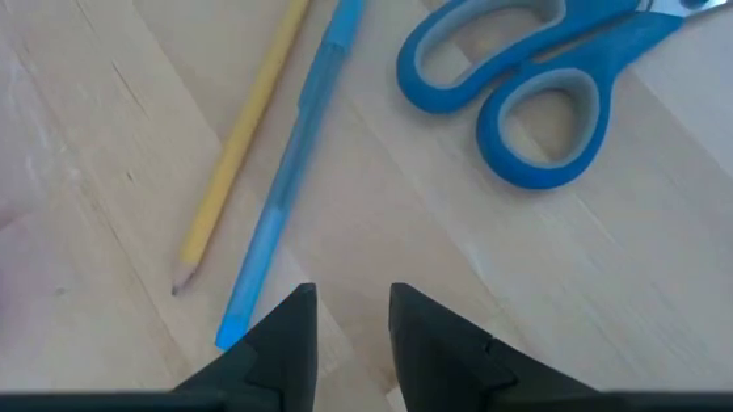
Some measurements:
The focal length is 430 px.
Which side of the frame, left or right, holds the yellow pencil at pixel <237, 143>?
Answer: Left
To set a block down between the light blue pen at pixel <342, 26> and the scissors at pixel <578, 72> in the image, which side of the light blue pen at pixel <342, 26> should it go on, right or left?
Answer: Right
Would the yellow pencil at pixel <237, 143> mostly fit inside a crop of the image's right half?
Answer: No
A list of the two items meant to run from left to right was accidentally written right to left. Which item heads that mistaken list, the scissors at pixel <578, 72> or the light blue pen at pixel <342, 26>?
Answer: The scissors
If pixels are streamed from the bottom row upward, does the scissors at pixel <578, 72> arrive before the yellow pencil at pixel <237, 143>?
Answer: No
